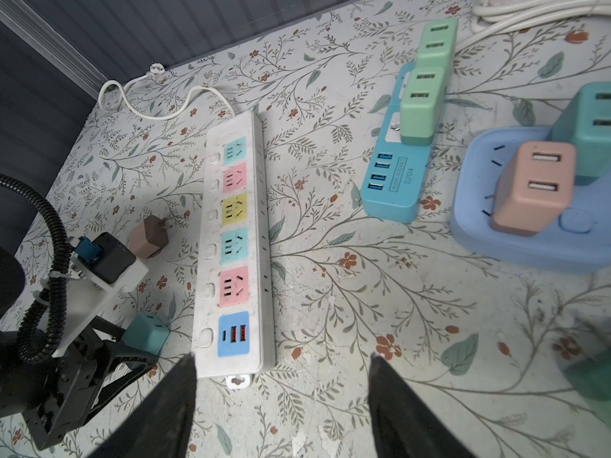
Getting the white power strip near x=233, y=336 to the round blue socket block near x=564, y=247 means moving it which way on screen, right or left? Right
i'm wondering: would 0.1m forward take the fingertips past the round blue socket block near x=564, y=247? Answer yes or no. Yes
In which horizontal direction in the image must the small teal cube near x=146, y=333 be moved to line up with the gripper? Right
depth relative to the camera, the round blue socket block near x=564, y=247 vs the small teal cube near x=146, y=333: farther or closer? Closer
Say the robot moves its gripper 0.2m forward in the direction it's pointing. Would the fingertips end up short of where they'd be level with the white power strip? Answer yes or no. No
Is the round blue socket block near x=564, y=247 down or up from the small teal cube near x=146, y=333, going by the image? Up
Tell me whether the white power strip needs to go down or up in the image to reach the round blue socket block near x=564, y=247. Up
